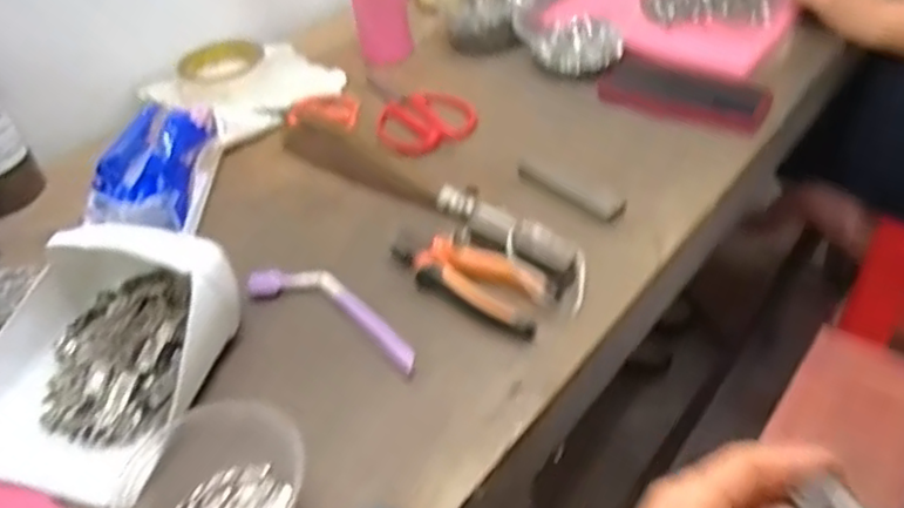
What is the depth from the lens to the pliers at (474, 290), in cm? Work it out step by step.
Edge pixels: (391, 246), (537, 324)
Real size parallel to the image plane ≈ 13.1 cm
Size in the image = sqrt((537 - 391)^2 + (324 - 246)^2) = 166 px
Focal length ≈ 770 px
Distance from the camera = focal length * real size / size in the image = 770 * 13.1 / 166 = 60.8 cm
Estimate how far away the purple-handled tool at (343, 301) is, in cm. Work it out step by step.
Edge pixels: (248, 275), (415, 360)
Real size parallel to the image plane ≈ 14.4 cm
Size in the image = sqrt((415 - 248)^2 + (360 - 275)^2) = 187 px
Distance from the camera = focal length * real size / size in the image = 770 * 14.4 / 187 = 59.3 cm
